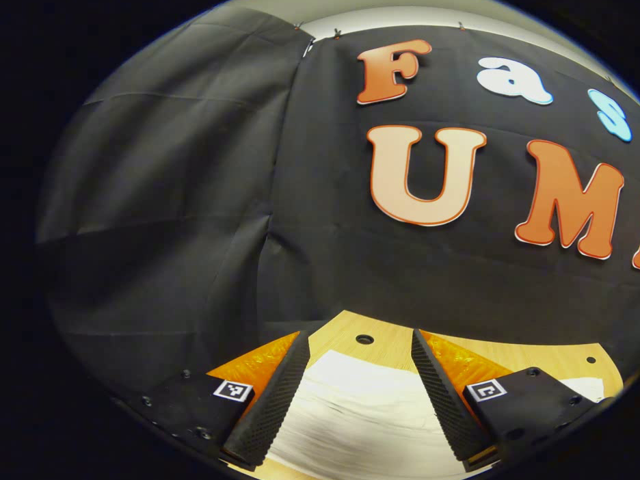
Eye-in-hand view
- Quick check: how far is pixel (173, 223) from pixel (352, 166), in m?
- 0.517 m
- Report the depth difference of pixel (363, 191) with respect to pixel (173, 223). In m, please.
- 0.113 m
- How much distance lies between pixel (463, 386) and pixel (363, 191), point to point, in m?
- 0.571 m
